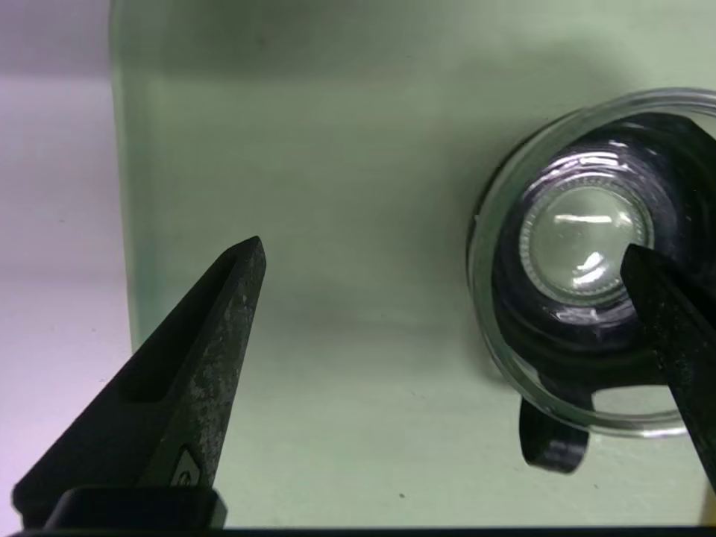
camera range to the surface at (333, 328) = 0.163 meters
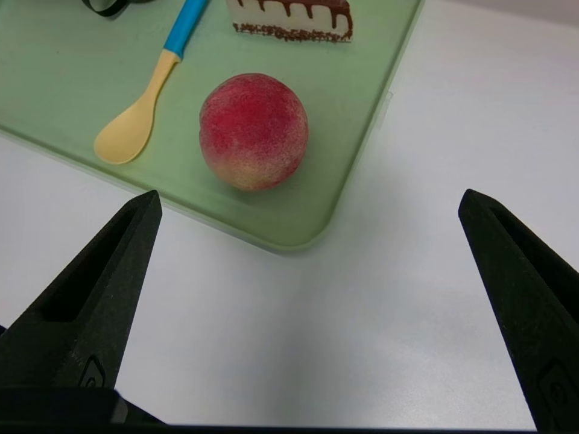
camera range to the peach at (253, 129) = 0.228 meters
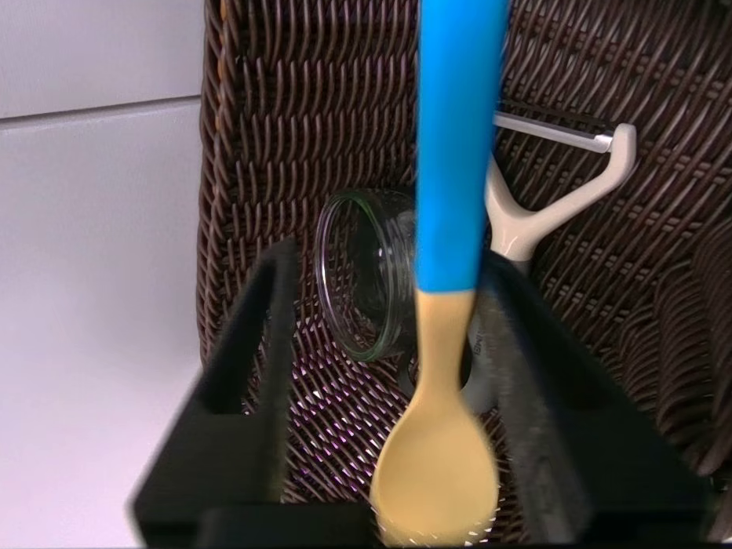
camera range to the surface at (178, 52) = 0.176 meters
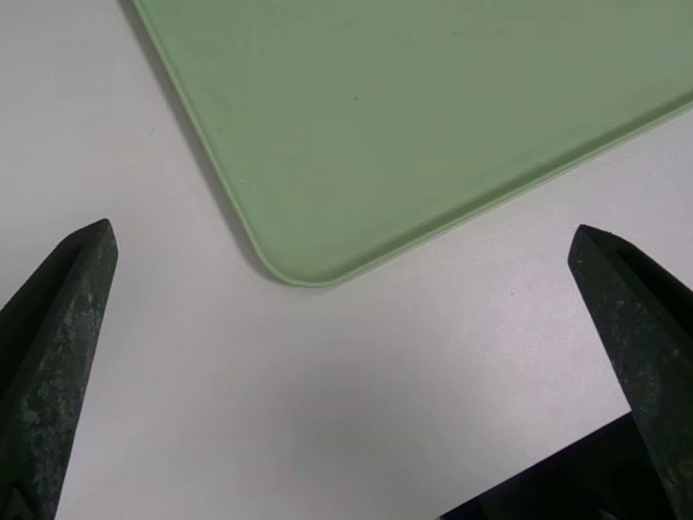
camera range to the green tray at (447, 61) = 0.351 meters
